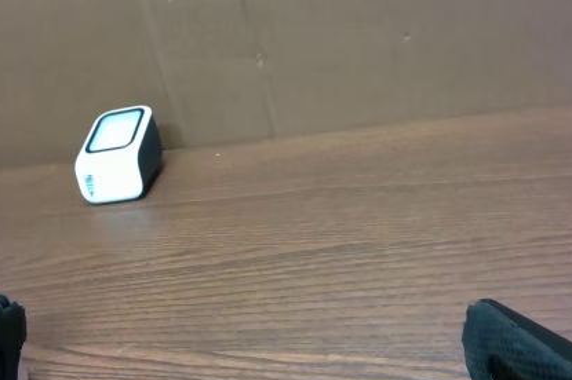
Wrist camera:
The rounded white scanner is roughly twelve centimetres across.
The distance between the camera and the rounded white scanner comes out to fifty-six centimetres.
